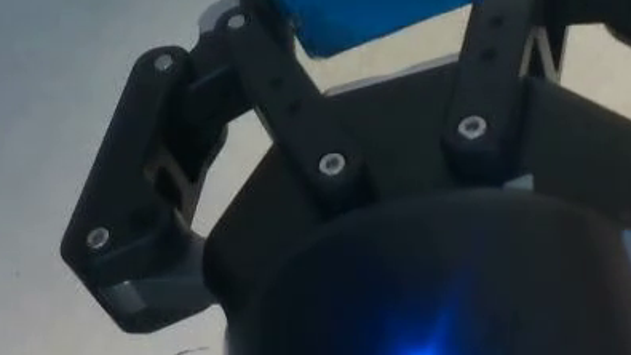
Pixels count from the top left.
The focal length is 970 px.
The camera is 24 cm above the tabletop.
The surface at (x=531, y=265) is 17 cm above the tabletop.
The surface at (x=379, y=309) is 18 cm above the tabletop.
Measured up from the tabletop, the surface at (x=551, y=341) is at 18 cm.
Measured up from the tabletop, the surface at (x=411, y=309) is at 18 cm.
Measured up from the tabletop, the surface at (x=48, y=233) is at 0 cm.
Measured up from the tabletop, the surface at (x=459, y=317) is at 18 cm.
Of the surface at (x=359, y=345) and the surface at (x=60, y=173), the surface at (x=60, y=173) is lower.
